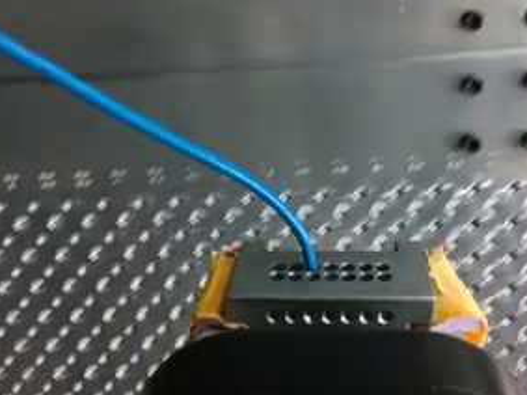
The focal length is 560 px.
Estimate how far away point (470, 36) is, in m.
0.27
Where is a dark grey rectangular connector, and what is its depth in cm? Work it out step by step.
Location: (367, 291)
Endpoints: (231, 287), (430, 284)
Size in the image = sqrt((430 - 231)^2 + (287 - 284)^2) = 199 px
Physical size ≈ 4.0 cm
Distance = focal length * physical size / size in the image = 560 * 4.0 / 199 = 11.3 cm
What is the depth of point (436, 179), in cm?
29.4
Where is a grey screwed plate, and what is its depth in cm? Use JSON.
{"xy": [66, 269], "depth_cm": 32.3}
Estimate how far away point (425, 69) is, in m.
0.28
